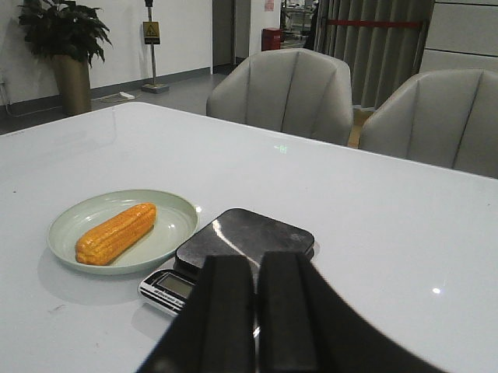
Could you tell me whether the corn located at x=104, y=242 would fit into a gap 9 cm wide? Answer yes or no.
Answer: yes
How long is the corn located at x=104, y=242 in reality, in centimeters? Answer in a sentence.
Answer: Measured along its longest side, the corn located at x=104, y=242 is about 12.9 cm.
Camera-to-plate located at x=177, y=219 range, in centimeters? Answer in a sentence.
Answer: The camera is separated from the plate located at x=177, y=219 by 57.4 cm.
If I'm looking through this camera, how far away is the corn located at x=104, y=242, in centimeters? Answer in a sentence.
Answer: Seen from the camera, the corn located at x=104, y=242 lies at a depth of 46.6 cm.
